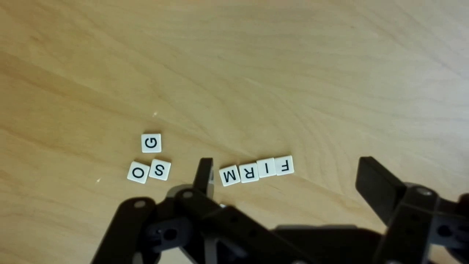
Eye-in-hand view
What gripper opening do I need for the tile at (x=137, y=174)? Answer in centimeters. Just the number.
1.9
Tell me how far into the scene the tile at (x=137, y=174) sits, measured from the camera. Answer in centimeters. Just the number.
27.2
